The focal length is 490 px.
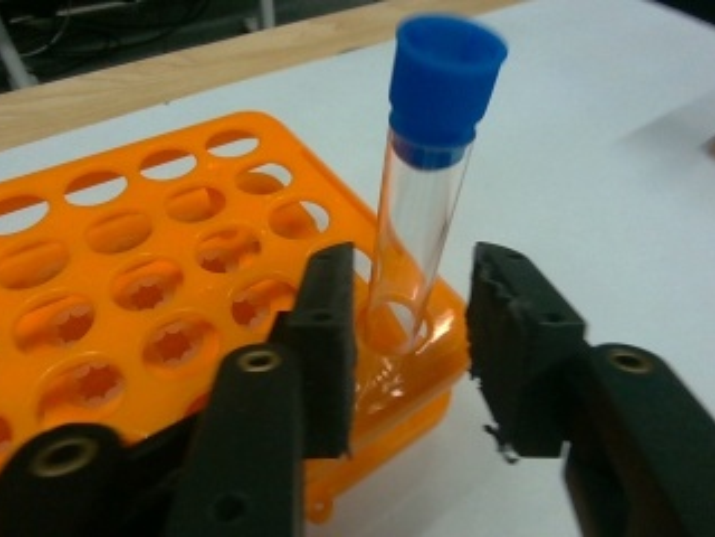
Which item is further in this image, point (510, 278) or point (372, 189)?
point (372, 189)

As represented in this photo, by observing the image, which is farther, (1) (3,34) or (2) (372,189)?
(1) (3,34)

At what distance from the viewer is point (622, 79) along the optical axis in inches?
12.36

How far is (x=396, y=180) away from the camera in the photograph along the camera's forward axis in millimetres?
84

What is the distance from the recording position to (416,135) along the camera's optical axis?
0.08 meters

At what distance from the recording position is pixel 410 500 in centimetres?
13.9

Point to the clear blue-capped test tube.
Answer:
(421, 224)

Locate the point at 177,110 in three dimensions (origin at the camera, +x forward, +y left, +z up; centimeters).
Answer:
(26.5, 9.7, 8.6)

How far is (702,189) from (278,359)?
0.847 ft

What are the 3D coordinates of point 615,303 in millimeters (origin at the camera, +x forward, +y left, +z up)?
(190, -103, -14)

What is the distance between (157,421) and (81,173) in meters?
0.09

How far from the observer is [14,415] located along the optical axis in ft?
0.33

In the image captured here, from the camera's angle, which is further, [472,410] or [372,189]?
[372,189]

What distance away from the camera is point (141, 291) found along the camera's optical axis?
128mm

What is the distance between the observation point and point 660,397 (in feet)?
0.20

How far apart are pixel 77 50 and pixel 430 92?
6.164 ft

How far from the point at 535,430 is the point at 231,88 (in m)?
0.26

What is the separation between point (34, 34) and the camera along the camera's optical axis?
1601mm
